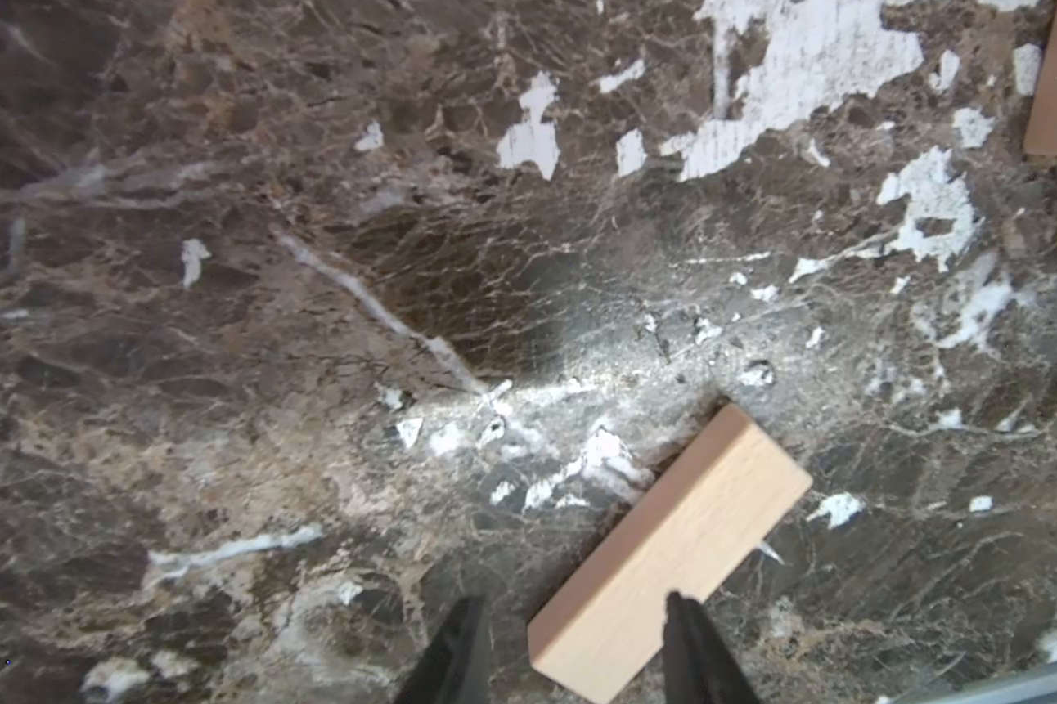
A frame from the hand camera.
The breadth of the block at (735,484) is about 3 cm.
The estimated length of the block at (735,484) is 9 cm.
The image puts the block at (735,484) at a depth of 15 cm.
